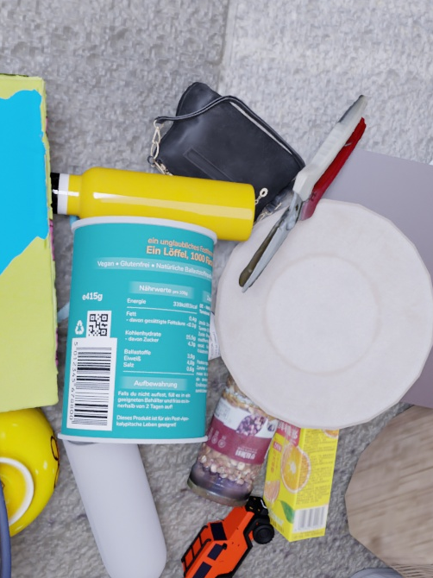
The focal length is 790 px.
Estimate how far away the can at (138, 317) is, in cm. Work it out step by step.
Edges: (144, 218), (132, 443)
Actual size parallel to the image plane ≈ 15.6 cm
Size in the image = sqrt((144 - 132)^2 + (443 - 218)^2) = 225 px
Depth = focal length * actual size / size in the image = 790 * 15.6 / 225 = 54.8 cm
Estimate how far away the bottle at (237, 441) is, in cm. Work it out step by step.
Edges: (251, 401), (211, 501)
Actual size parallel to the image plane ≈ 9.3 cm
Size in the image = sqrt((251 - 211)^2 + (501 - 401)^2) = 108 px
Depth = focal length * actual size / size in the image = 790 * 9.3 / 108 = 68.0 cm
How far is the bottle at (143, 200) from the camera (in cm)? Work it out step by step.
Edges: (52, 191), (254, 214)
Actual size parallel to the image plane ≈ 14.6 cm
Size in the image = sqrt((254 - 52)^2 + (214 - 191)^2) = 203 px
Depth = focal length * actual size / size in the image = 790 * 14.6 / 203 = 56.8 cm
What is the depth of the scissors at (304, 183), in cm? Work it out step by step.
Edges: (366, 98), (243, 290)
Actual size parallel to the image plane ≈ 17.9 cm
Size in the image = sqrt((366 - 243)^2 + (290 - 98)^2) = 228 px
Depth = focal length * actual size / size in the image = 790 * 17.9 / 228 = 62.0 cm
